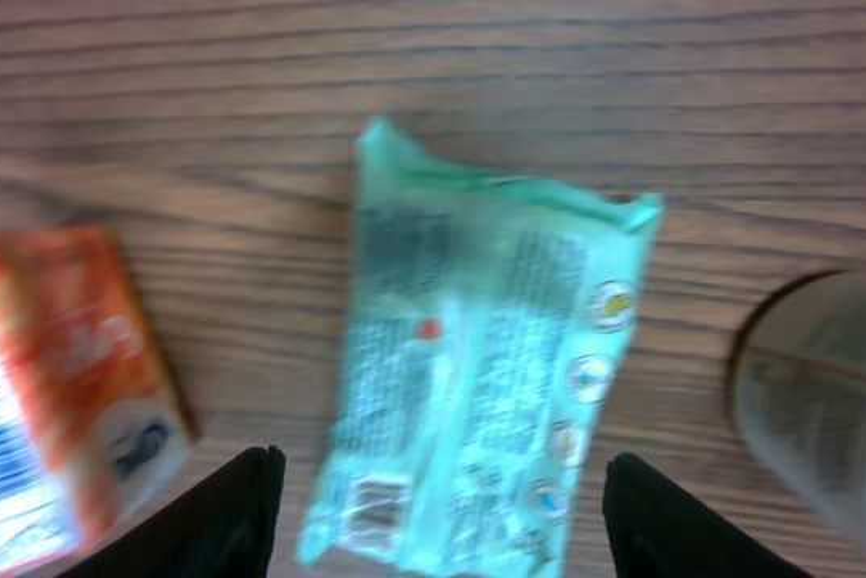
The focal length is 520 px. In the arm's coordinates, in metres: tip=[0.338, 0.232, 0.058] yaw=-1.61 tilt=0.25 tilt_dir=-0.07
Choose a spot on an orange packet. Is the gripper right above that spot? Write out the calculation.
Orange packet: pixel (63, 427)
Spot straight below the gripper: (445, 391)
Gap right in the picture ≈ -0.087 m
Gap up in the picture ≈ -0.002 m
Picture right, in the arm's axes = (cos(yaw), sin(yaw)) = (cos(-1.61), sin(-1.61)) = (-0.039, -0.999)
Picture up, in the arm's axes = (-sin(yaw), cos(yaw)) = (0.999, -0.039)
Move = gap right × picture right + gap up × picture up = -0.087 × (-0.039, -0.999) + (-0.002) × (0.999, -0.039) = (0.001, 0.087) m
New position = tip + move = (0.338, 0.232) + (0.001, 0.087) = (0.339, 0.319) m
Distance to move = √(0.001² + 0.087²) = 0.087 m
Lined up (within 0.02 m)? 0.087 ≥ 0.02, so no
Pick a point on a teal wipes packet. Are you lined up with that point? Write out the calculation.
Teal wipes packet: pixel (502, 256)
Spot straight below the gripper: (445, 391)
Gap right in the picture ≈ 0.014 m
Gap up in the picture ≈ 0.036 m
Picture right, in the arm's axes = (cos(yaw), sin(yaw)) = (cos(-1.61), sin(-1.61)) = (-0.039, -0.999)
Picture up, in the arm's axes = (-sin(yaw), cos(yaw)) = (0.999, -0.039)
Move = gap right × picture right + gap up × picture up = 0.014 × (-0.039, -0.999) + 0.036 × (0.999, -0.039) = (0.035, -0.015) m
New position = tip + move = (0.338, 0.232) + (0.035, -0.015) = (0.373, 0.217) m
Distance to move = √(0.035² + (-0.015)²) = 0.038 m
Lined up (within 0.02 m)? 0.038 ≥ 0.02, so no
